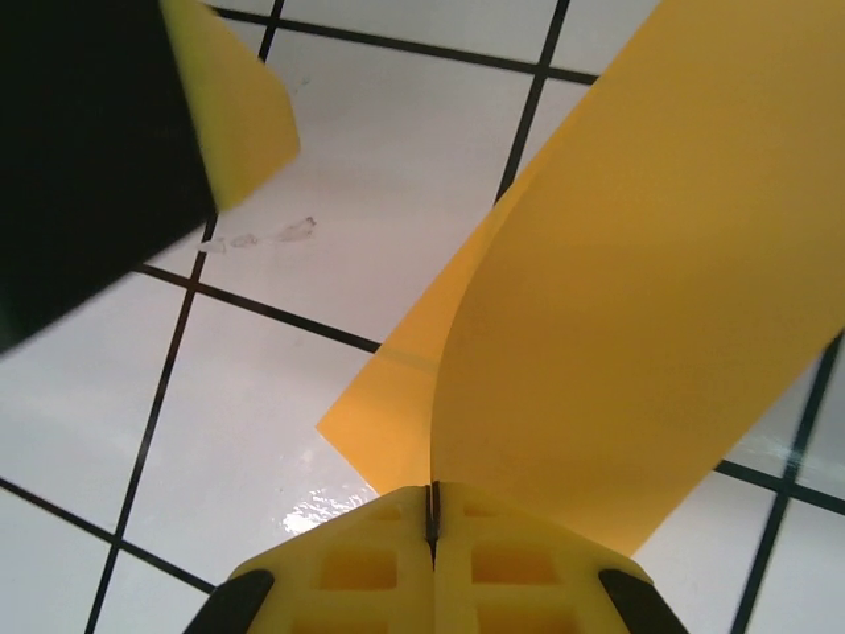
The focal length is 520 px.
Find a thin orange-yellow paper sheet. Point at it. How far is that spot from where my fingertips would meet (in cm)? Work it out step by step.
Where the fingertips would meet: pixel (433, 515), depth ≈ 9.3 cm
Thin orange-yellow paper sheet: pixel (655, 289), depth ≈ 14.9 cm
Forward = object depth - fingertip depth = 14.9 - 9.3 = 5.6 cm
Right of the fingertips ≈ 6.5 cm
Down from the fingertips ≈ -4.4 cm
Distance = sqrt(forward^2 + right^2 + down^2) = sqrt(5.6^2 + 6.5^2 + (-4.4)^2) = 9.6 cm
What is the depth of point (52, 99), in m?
0.07
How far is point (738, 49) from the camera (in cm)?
14.8
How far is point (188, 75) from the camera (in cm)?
7.8
